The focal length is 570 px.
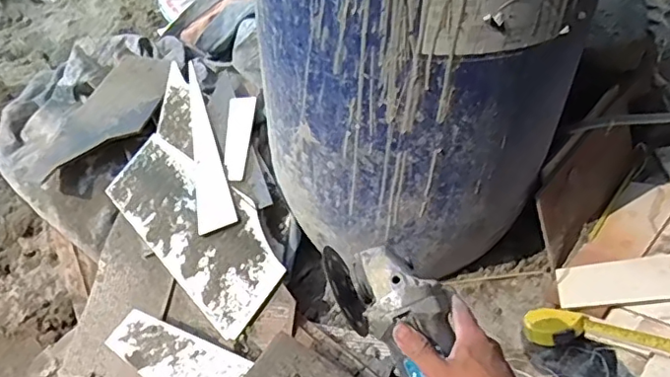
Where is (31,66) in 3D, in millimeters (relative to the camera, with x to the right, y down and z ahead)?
(-1223, -489, 2274)

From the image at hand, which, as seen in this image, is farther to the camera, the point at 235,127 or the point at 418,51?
the point at 235,127

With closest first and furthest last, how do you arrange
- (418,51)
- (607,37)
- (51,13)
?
(418,51)
(607,37)
(51,13)

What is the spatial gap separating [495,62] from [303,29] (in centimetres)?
23.8

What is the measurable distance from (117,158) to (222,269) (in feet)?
1.13

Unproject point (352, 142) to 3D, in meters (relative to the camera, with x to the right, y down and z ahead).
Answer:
(0.024, -0.063, 0.776)

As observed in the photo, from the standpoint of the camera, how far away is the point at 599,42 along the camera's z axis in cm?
105.5

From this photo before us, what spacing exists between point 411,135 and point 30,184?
0.75 meters

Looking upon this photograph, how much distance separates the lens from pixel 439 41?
0.65m

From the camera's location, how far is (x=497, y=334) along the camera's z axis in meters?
0.95

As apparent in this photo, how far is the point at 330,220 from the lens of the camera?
90.6 centimetres

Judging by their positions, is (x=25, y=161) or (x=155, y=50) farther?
(x=155, y=50)

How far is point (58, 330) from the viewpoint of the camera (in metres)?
1.04

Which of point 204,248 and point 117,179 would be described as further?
point 117,179

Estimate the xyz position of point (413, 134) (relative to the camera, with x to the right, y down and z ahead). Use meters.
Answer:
(0.102, -0.070, 0.737)

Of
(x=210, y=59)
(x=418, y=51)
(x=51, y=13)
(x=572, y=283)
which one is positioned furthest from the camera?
(x=51, y=13)

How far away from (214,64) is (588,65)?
2.596 feet

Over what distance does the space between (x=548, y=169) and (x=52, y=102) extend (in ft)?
3.29

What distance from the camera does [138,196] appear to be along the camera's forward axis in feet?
3.53

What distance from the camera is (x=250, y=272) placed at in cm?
96.6

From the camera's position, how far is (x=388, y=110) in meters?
0.72

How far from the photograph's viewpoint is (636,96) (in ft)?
3.69

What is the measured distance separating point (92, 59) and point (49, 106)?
0.14 metres
